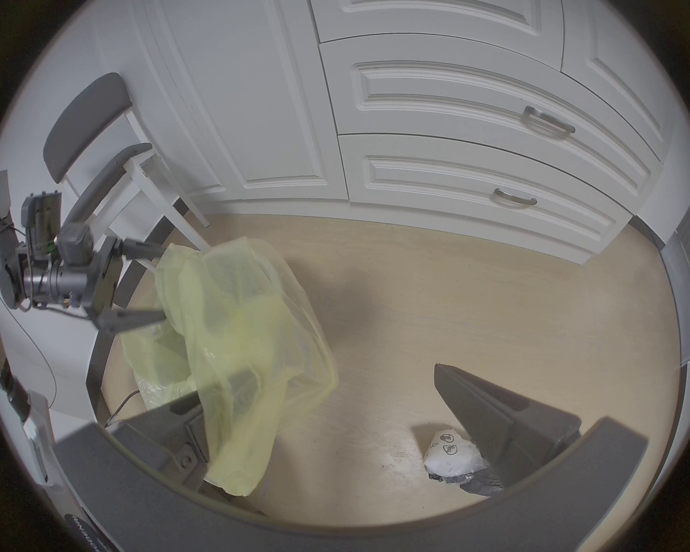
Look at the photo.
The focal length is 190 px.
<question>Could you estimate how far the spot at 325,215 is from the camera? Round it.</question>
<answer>0.58 metres</answer>
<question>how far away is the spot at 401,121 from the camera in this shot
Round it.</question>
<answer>0.27 metres</answer>
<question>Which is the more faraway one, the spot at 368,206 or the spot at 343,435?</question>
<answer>The spot at 368,206</answer>
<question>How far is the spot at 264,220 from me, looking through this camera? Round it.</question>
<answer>0.64 metres</answer>
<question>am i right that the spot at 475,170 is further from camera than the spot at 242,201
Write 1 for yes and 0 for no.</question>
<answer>0</answer>
